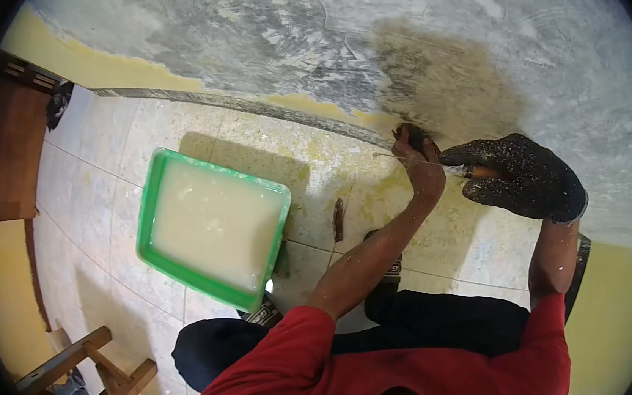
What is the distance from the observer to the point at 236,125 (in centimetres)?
59.6

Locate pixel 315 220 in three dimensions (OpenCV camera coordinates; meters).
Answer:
(-0.001, 0.059, 0.590)

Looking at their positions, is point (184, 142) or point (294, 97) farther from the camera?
point (184, 142)

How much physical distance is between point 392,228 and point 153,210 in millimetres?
584

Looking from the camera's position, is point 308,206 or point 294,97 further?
point 308,206

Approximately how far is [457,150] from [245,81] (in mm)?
380

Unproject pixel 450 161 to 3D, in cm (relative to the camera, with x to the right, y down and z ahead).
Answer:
(13.5, -3.7, 20.5)

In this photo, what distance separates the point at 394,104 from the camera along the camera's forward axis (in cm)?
33.1

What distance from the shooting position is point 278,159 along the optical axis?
0.592 metres

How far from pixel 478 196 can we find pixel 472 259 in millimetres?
554

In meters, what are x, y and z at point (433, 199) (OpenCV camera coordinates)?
(0.192, 0.003, 0.348)

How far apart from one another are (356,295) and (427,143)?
29.0 cm

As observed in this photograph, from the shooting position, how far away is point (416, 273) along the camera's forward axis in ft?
1.943

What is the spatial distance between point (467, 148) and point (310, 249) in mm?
473

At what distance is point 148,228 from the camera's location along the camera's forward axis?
50.7cm

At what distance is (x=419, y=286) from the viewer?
598 mm

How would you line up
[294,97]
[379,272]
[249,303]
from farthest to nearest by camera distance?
1. [249,303]
2. [294,97]
3. [379,272]

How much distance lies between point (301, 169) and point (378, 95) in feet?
1.034

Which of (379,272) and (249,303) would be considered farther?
(249,303)

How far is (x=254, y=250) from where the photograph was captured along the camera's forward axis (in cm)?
52.8

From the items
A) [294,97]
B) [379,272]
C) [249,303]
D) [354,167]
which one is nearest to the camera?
[379,272]

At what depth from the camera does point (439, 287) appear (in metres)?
0.586

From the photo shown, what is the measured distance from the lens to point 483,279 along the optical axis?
1.899 feet
